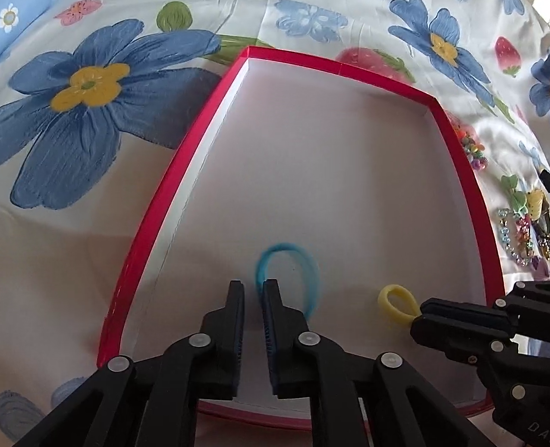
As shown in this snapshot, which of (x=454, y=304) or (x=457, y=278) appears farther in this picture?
(x=457, y=278)

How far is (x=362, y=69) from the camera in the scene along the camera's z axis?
233 millimetres

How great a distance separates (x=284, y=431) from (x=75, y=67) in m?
0.353

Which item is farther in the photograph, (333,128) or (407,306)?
(333,128)

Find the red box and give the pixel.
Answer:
[463, 166]

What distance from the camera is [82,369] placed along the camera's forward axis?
0.085m

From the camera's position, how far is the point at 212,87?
0.663 ft

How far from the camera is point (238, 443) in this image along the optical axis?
87 millimetres

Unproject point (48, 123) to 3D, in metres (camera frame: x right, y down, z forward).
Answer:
(-0.192, -0.087, 0.155)

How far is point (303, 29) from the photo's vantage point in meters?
0.305

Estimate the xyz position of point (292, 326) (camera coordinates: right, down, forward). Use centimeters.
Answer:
(0.6, 3.6, 8.8)

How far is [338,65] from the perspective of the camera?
9.22 inches

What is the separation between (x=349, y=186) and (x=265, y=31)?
10.09 inches

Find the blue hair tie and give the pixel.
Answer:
(285,270)

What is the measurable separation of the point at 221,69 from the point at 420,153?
201mm

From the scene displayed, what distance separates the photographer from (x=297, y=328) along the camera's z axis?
88 mm

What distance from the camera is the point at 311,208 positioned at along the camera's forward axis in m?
0.165

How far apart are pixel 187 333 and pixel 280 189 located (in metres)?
0.102
